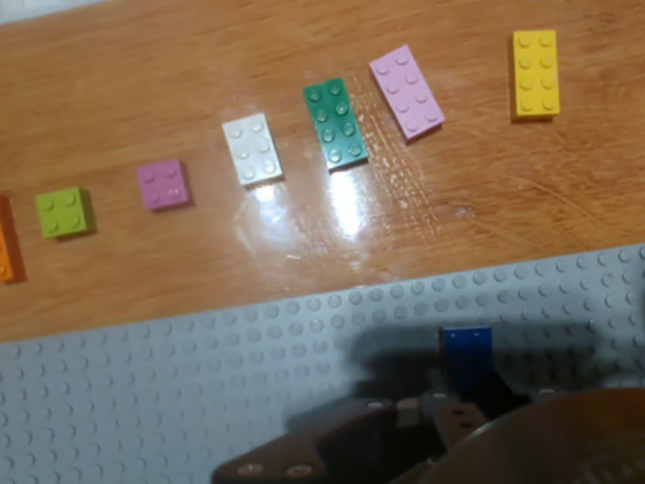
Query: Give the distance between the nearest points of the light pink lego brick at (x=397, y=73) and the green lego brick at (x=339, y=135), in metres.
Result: ~0.012m
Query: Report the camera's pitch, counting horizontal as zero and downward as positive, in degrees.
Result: ~86 deg
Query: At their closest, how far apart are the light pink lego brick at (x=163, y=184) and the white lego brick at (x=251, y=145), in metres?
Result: ~0.018m
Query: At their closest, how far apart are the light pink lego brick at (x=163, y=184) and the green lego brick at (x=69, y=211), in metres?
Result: ~0.020m
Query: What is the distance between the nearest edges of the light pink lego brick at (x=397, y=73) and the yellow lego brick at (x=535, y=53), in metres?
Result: ~0.027m
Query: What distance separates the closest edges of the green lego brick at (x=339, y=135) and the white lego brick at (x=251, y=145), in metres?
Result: ~0.016m
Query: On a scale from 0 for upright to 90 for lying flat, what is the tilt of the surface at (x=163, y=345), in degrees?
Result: ~89 deg
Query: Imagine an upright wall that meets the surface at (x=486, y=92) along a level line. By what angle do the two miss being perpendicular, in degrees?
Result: ~0 deg
